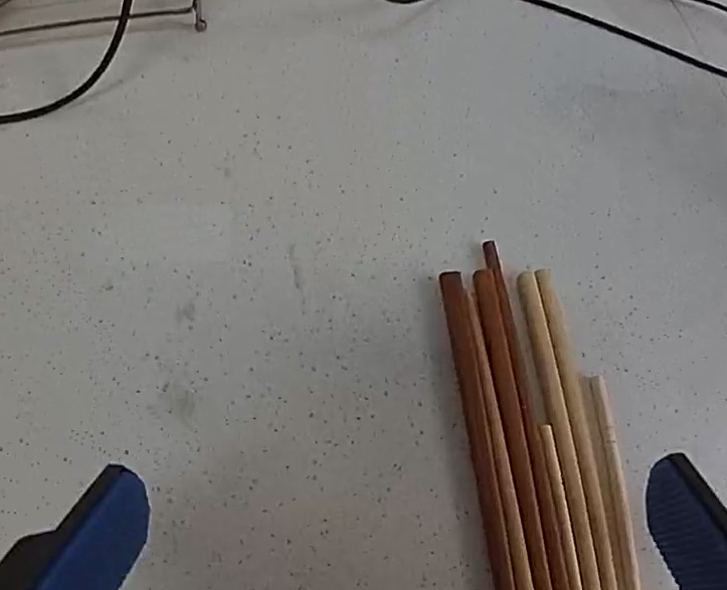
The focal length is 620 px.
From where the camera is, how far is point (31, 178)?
0.230 metres

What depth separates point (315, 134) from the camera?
0.255 metres

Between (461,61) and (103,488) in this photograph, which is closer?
(103,488)

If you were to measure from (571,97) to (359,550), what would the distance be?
231 mm

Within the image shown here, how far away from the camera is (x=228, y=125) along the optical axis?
9.92 inches

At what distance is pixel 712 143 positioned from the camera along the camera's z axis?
28.9 cm

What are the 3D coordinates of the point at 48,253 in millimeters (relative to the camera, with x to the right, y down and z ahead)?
(-122, -16, 218)

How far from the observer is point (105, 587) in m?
0.092

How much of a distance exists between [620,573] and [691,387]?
3.28 inches

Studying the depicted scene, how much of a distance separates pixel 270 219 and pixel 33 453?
124 mm

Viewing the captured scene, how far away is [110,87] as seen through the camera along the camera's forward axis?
0.254 m

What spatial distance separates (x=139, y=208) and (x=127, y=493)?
0.494 feet

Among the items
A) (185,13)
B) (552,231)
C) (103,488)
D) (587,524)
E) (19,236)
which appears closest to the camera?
(103,488)

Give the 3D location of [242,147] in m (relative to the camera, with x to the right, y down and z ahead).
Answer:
(-0.050, -0.061, 0.248)

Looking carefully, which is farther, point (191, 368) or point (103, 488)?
point (191, 368)

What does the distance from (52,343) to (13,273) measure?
1.39 inches

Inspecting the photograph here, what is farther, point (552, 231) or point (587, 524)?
point (552, 231)

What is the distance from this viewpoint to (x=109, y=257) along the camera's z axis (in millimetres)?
221

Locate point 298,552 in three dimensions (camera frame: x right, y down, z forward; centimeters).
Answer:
(-2.2, 8.3, 18.7)

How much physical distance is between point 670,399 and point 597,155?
0.119 m

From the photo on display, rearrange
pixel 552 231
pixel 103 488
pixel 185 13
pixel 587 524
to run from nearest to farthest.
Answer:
1. pixel 103 488
2. pixel 587 524
3. pixel 552 231
4. pixel 185 13

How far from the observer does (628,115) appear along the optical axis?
28.7cm

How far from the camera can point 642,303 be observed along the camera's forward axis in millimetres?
241
